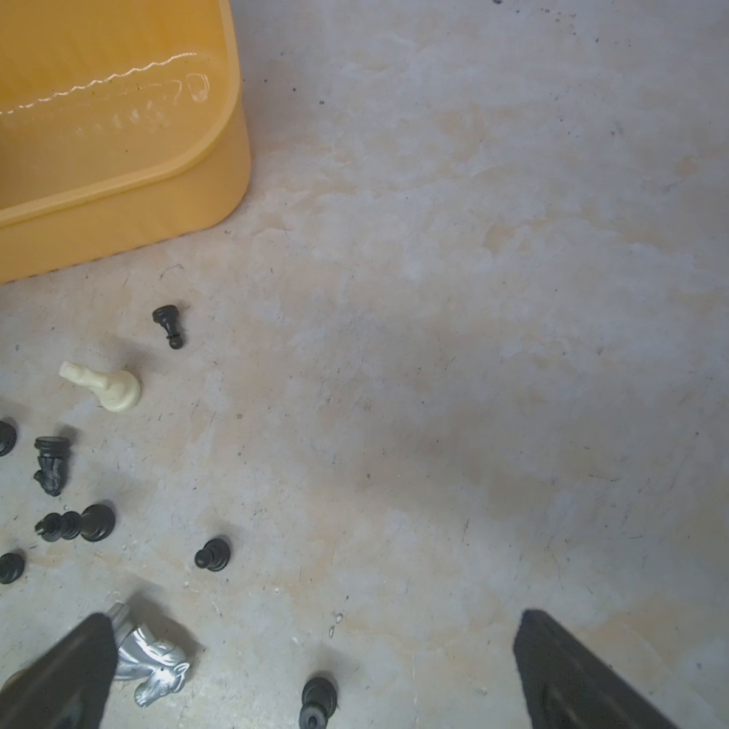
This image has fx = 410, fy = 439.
how far is the bright yellow rounded plastic tub at [38, 130] off the gripper centerline, left or right, in centimeters? 20.8 to the left
What vertical offset, in the gripper frame, lies between the bright yellow rounded plastic tub at [38, 130] and the gripper's approach axis, in centimeters? 10.7 up
Estimate the left/right move needed to align the gripper with the black pawn at [212, 557]. [centimeters] 5.4 to the left
By how much should the gripper move forward to bring its tips level with the black pawn at [212, 557], in centimeters? Digits only. 8.5
Is the bright yellow rounded plastic tub at [38, 130] still farther away than 40 centimetres along the line the tool tip is pointing? No.
